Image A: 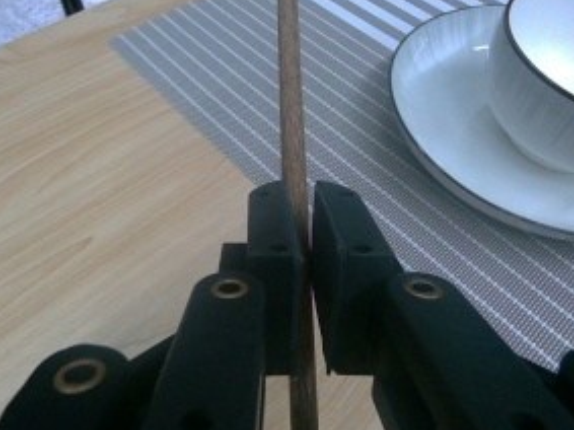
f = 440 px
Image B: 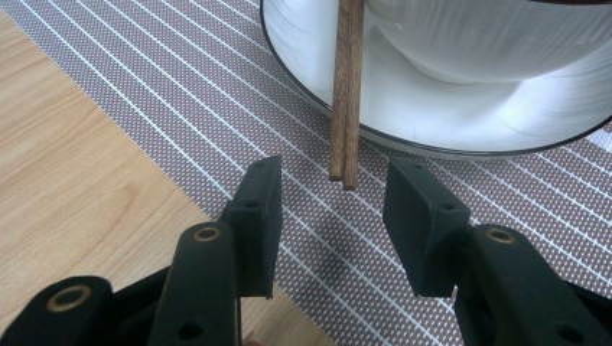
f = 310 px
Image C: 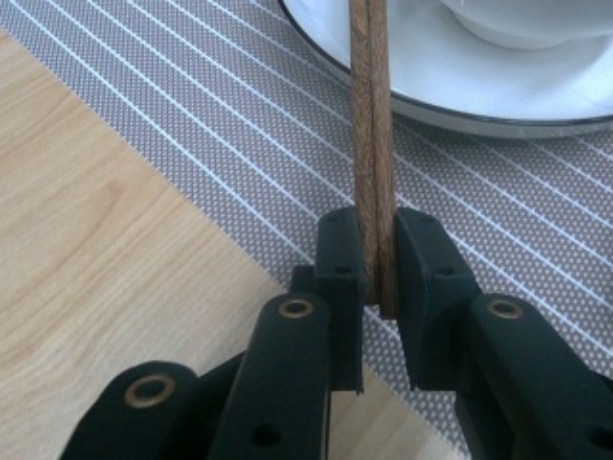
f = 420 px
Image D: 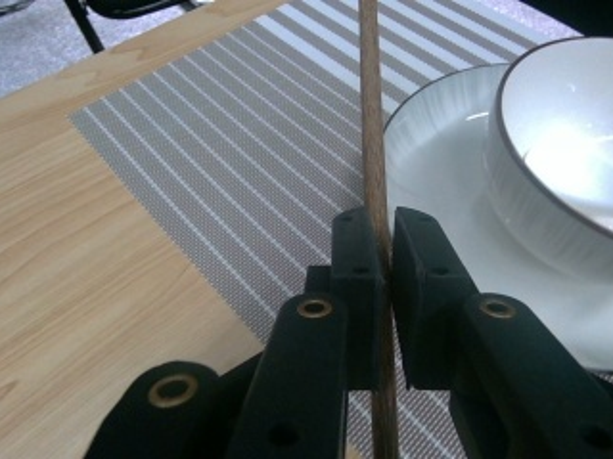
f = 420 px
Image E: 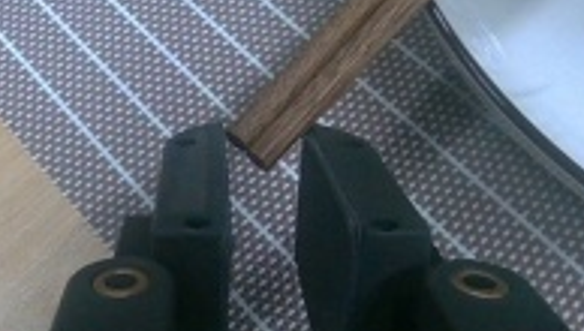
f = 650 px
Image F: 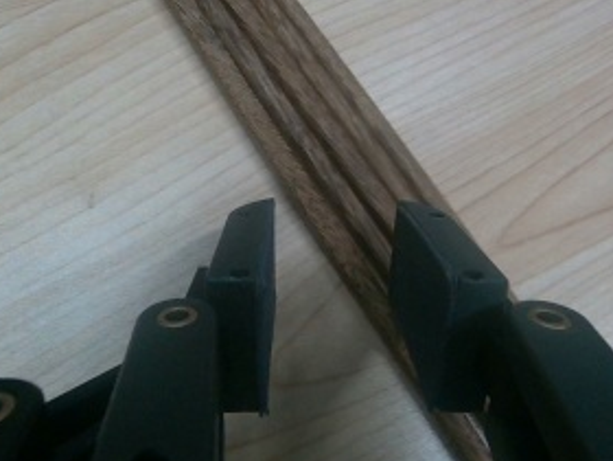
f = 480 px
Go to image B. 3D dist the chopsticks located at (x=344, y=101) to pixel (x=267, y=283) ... 6.0cm
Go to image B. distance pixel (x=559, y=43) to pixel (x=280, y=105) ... 11.3cm
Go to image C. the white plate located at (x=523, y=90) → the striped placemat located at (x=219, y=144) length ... 11.6cm
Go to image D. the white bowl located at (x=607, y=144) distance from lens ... 18.0cm
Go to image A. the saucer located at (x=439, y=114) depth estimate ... 27.1cm
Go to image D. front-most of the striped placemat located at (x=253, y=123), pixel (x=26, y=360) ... pixel (x=26, y=360)
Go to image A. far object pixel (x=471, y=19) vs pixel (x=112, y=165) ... pixel (x=471, y=19)
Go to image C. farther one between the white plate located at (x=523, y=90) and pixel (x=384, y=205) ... the white plate located at (x=523, y=90)
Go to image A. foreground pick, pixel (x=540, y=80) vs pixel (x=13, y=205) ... pixel (x=540, y=80)
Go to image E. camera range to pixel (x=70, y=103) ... 13.9cm
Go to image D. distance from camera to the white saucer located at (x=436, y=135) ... 23.1cm
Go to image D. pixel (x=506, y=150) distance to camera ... 14.5cm
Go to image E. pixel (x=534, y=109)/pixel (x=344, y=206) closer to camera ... pixel (x=344, y=206)
